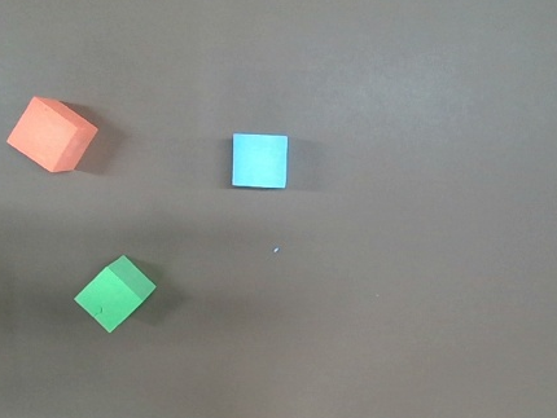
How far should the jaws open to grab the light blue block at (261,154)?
around 6.0 centimetres
